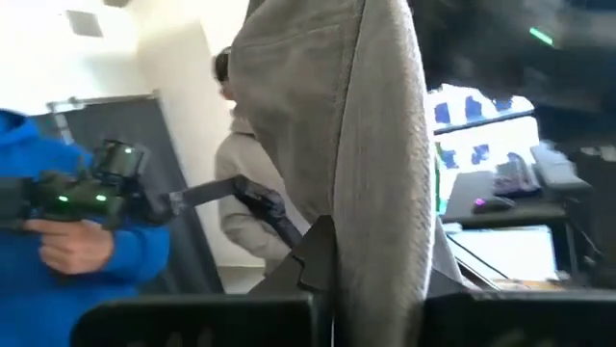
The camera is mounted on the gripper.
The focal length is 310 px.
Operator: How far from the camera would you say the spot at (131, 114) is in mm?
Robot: About 1939 millimeters.
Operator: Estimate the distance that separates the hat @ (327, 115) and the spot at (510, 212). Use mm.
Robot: Roughly 1172 millimeters in a straight line.
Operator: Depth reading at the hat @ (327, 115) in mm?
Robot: The depth is 116 millimeters.
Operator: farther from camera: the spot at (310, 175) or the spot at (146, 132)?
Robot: The spot at (146, 132), I'd say.
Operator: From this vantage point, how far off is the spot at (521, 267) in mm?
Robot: The spot at (521, 267) sits about 856 millimeters away.
